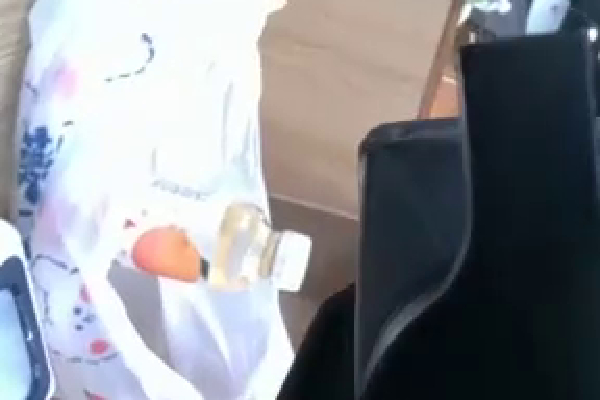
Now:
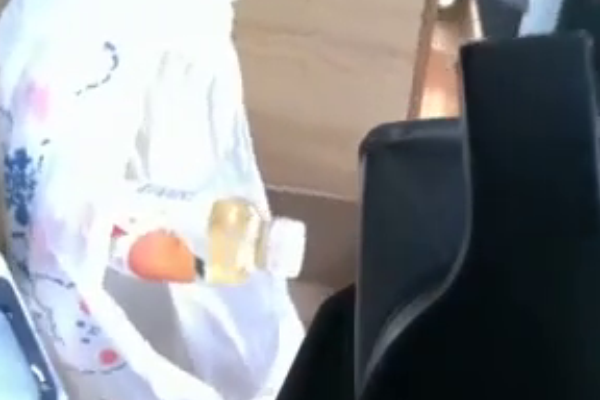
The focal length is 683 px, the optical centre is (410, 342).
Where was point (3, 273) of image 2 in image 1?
[17, 253]
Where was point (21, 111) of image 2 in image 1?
[48, 89]
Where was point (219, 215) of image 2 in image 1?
[230, 220]
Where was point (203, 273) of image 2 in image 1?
[207, 275]
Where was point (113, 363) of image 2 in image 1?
[103, 354]
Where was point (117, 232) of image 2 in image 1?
[128, 223]
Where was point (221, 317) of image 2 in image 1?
[209, 320]
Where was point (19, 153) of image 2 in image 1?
[40, 131]
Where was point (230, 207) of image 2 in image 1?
[241, 213]
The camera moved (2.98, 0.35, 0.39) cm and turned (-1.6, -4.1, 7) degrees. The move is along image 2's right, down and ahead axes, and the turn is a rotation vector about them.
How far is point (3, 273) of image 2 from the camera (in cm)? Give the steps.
Same point in image 1: (17, 253)
Lens distortion: small
Corrected for the turn = (17, 253) rotated by (1.6, 4.1, -7) degrees = (70, 281)
Shift in x = 70 - 3 = 67 px
Pixels from centre = 70 - 410 = -340 px
Depth = (focal length · move right - pixels from centre · move ahead) / shift = (683 · 2.98 - (-340) · 0.39) / 67 = (2035.34 - (-132.6)) / 67 = 2167.94 / 67 = 32.4 cm
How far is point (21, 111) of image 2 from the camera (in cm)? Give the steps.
Same point in image 1: (48, 89)
Lens distortion: small
Corrected for the turn = (48, 89) rotated by (1.6, 4.1, -7) degrees = (77, 119)
Shift in x = 77 - 21 = 56 px
Pixels from centre = 77 - 410 = -333 px
Depth = (focal length · move right - pixels from centre · move ahead) / shift = (683 · 2.98 - (-333) · 0.39) / 56 = (2035.34 - (-129.87)) / 56 = 2165.21 / 56 = 38.7 cm
